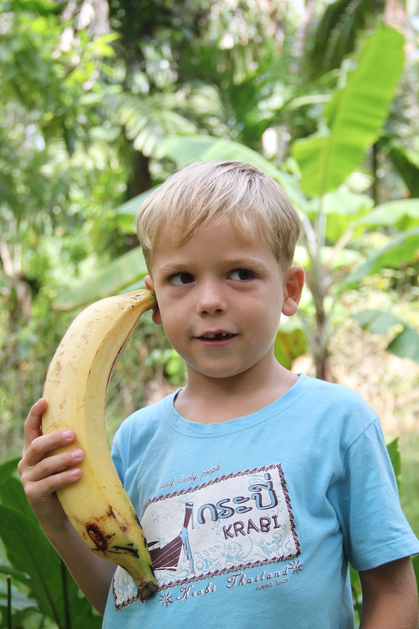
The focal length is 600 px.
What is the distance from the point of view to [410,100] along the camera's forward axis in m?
10.8

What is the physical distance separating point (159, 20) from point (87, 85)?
10.4ft

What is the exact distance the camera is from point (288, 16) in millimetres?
14266

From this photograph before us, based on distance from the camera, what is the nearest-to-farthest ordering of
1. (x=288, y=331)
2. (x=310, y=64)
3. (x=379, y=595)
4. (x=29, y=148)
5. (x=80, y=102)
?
(x=379, y=595)
(x=288, y=331)
(x=80, y=102)
(x=29, y=148)
(x=310, y=64)

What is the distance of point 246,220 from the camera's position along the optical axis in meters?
1.08

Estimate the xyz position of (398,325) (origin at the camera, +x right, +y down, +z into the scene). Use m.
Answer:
(1.42, 0.09, 4.46)

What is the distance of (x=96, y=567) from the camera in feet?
4.01

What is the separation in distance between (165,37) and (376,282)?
4923mm

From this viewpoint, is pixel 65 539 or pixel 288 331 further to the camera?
pixel 288 331

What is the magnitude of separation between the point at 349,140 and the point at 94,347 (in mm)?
3752

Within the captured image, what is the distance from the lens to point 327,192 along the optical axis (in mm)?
4629

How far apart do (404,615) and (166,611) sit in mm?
404

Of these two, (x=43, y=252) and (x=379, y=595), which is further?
(x=43, y=252)

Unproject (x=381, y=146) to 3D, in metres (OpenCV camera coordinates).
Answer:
(3.00, -2.93, 10.40)

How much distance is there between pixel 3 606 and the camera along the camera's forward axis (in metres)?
1.63

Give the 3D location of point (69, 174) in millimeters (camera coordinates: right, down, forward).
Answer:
(-2014, -2010, 8539)

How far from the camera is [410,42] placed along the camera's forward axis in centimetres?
1031

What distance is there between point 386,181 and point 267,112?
9.33 meters

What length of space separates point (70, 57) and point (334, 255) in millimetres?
2859

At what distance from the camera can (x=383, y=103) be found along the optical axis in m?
4.28

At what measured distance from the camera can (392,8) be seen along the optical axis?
10.1 metres

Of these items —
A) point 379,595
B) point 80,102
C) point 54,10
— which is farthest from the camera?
point 54,10

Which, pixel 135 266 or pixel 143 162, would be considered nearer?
pixel 135 266
